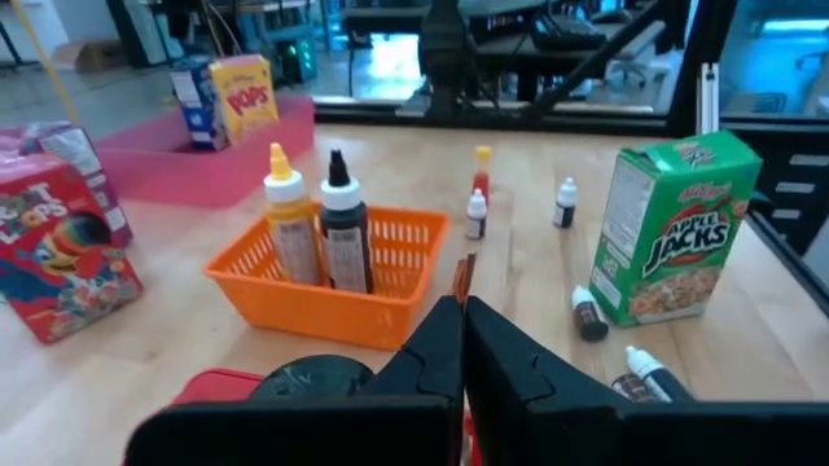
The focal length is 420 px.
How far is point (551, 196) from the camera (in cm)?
48.2
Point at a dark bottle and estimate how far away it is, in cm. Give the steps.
Position in the image: (343, 218)
Endpoints: (322, 223), (367, 220)
Apparent size = √((367 - 322)² + (223 - 220)²) = 45 px
True size ≈ 3.2 cm
Distance = focal length × true size / apparent size = 420 × 3.2 / 45 = 29.9 cm
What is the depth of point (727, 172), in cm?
24.7
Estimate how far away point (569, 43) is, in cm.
90.7
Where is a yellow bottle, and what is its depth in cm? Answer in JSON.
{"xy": [289, 212], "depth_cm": 30.7}
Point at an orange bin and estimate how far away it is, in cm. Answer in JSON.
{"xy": [317, 311], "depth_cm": 27.7}
